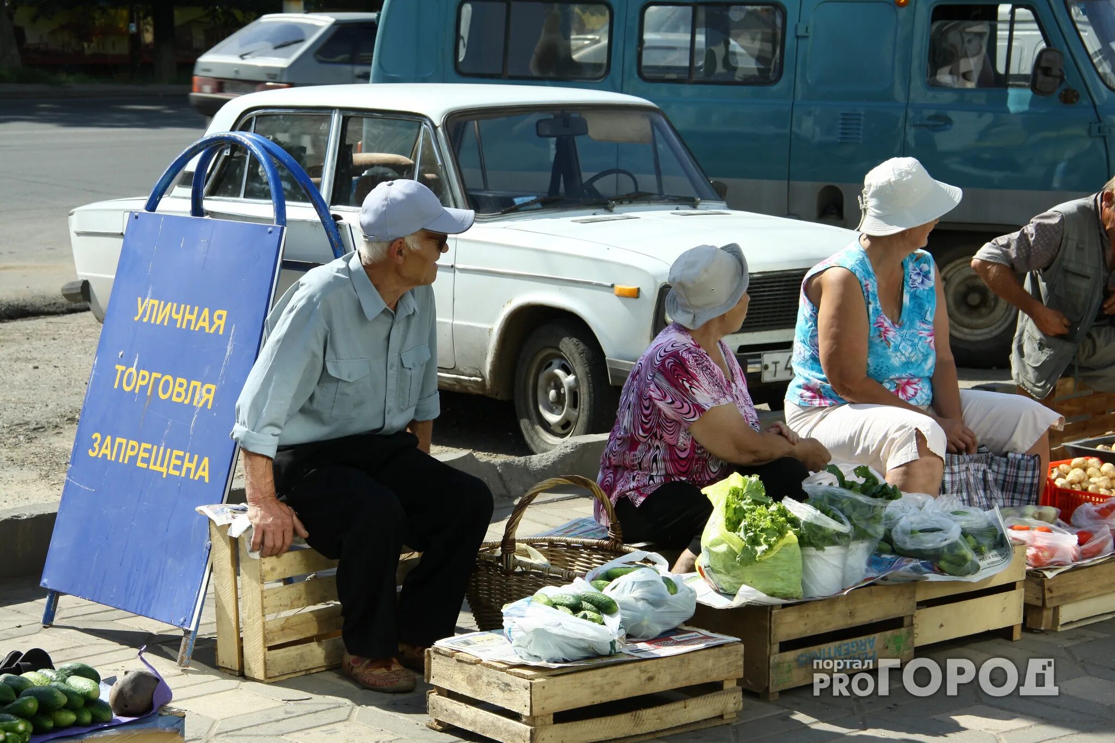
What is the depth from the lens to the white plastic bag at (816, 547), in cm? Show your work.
Edge pixels: (805, 503), (826, 596)
True size across the line of sight: about 28.3 cm
Size in the image = sqrt((826 - 805)^2 + (596 - 503)^2) = 95 px
Focal length: about 2810 px
Depth = focal length * true size / size in the image = 2810 * 28.3 / 95 = 837.1 cm
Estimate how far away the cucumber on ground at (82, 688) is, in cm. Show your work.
Edge pixels: (65, 680), (100, 693)
True size across the line of sight: about 8.8 cm
Size in the image = sqrt((100 - 65)^2 + (693 - 680)^2) = 37 px
Depth = focal length * true size / size in the image = 2810 * 8.8 / 37 = 668.3 cm
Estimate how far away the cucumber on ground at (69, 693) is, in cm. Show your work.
Edge pixels: (51, 683), (83, 706)
True size across the line of sight: about 9.2 cm
Size in the image = sqrt((83 - 51)^2 + (706 - 683)^2) = 39 px
Depth = focal length * true size / size in the image = 2810 * 9.2 / 39 = 662.9 cm
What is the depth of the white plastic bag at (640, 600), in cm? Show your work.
Edge pixels: (620, 556), (673, 628)
True size across the line of sight: about 25.4 cm
Size in the image = sqrt((673 - 620)^2 + (628 - 556)^2) = 89 px
Depth = focal length * true size / size in the image = 2810 * 25.4 / 89 = 802.0 cm
